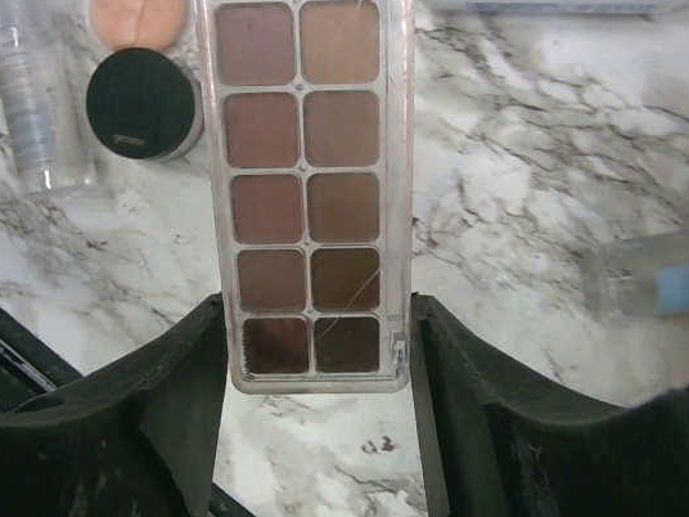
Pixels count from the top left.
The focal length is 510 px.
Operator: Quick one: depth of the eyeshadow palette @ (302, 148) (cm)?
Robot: 12.1 cm.
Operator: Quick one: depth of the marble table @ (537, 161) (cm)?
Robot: 28.2 cm.
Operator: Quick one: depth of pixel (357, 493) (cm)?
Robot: 31.7 cm.
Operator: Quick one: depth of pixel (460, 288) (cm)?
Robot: 29.6 cm.
